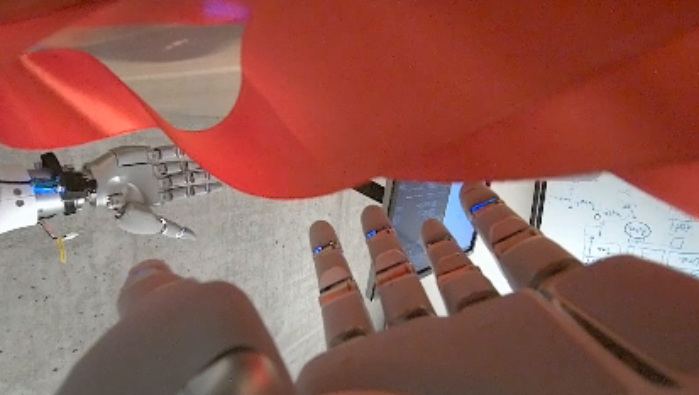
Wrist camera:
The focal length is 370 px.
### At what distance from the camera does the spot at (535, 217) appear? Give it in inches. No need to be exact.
Approximately 84 in.

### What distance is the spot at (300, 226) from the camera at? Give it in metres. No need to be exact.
Roughly 1.73 m from the viewpoint.

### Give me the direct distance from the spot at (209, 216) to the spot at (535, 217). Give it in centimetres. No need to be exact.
Somewhere around 173 cm.

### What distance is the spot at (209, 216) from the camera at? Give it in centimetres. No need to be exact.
It's 127 cm away.

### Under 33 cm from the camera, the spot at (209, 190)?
No

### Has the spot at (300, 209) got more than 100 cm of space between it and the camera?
Yes

